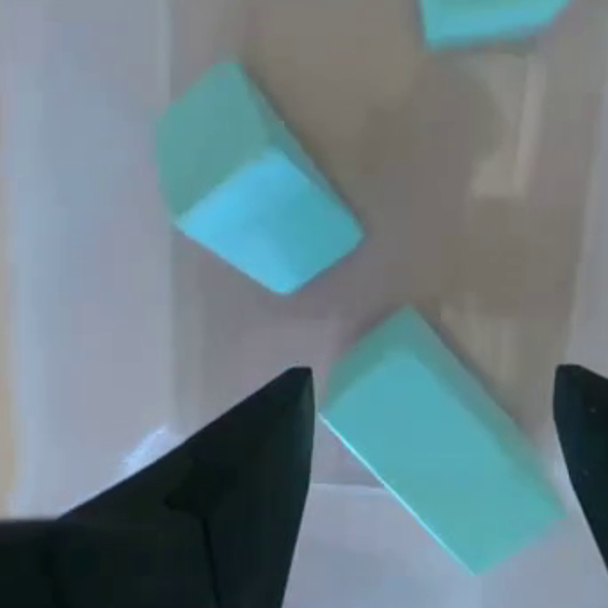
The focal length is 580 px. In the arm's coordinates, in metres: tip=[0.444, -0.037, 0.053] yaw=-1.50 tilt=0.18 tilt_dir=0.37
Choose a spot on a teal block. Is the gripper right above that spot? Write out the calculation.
Teal block: at (441, 436)
Spot straight below the gripper: (434, 346)
Error right in the image ~ 0.003 m
Error up in the image ~ -0.019 m
Image right, in the arm's axes = (cos(yaw), sin(yaw)) = (cos(-1.50), sin(-1.50)) = (0.071, -0.997)
Image up, in the arm's axes = (-sin(yaw), cos(yaw)) = (0.997, 0.071)
Move = error right * image right + error up * image up = 0.003 * (0.071, -0.997) + (-0.019) * (0.997, 0.071) = (-0.019, -0.004) m
Goal = tip + move = (0.444, -0.037) + (-0.019, -0.004) = (0.425, -0.041) m
Distance to move = sqrt((-0.019)**2 + (-0.004)**2) = 0.019 m
Lined up (within 0.02 m)? 0.019 < 0.02, so yes
